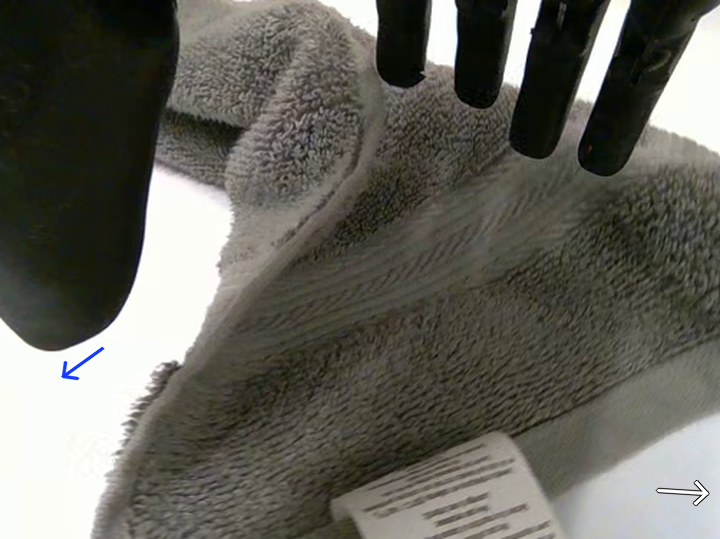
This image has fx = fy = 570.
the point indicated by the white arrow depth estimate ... 23 cm.
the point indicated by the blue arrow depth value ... 26 cm.
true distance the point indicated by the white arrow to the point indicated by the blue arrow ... 28 cm.
